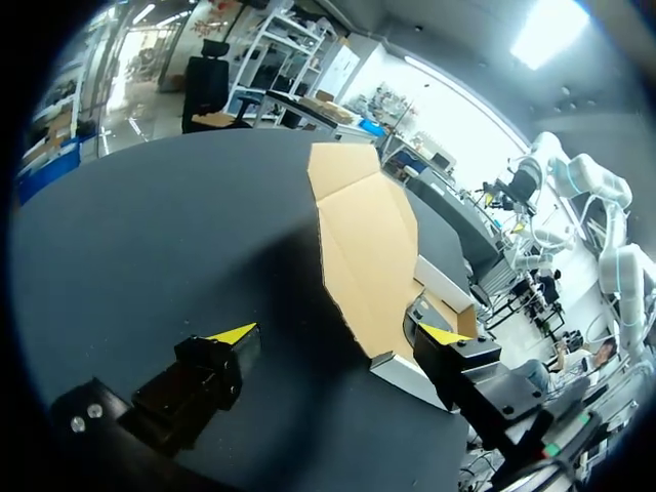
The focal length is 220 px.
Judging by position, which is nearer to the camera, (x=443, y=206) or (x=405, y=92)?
(x=443, y=206)

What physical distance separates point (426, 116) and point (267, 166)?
4.54 metres

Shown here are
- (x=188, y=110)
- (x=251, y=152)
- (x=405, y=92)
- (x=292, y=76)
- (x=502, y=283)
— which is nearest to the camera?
(x=251, y=152)

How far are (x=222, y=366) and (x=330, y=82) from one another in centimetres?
429.0

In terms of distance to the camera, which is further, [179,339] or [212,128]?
[212,128]

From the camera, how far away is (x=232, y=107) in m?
2.07

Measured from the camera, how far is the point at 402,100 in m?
3.57

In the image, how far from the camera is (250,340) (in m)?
0.09

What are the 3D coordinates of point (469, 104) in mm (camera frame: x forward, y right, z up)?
(2908, 2628, 2976)

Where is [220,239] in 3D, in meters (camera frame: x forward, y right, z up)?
(0.214, -0.129, 0.016)

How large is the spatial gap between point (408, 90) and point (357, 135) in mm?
3302

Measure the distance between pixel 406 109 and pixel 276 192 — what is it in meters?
4.64

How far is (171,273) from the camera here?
0.514ft

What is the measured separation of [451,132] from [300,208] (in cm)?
454.5

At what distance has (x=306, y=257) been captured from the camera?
26.2 centimetres

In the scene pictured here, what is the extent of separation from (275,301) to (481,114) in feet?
15.93

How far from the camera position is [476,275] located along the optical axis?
1.20m

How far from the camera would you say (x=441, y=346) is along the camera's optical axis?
0.07 m

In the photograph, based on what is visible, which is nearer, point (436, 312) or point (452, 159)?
point (436, 312)

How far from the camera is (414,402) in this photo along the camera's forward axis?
0.18 m

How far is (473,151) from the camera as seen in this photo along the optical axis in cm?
334.9

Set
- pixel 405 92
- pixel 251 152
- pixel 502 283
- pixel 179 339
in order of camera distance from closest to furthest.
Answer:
pixel 179 339 → pixel 251 152 → pixel 502 283 → pixel 405 92

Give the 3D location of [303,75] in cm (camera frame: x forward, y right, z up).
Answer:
(266.1, -56.5, 297.9)
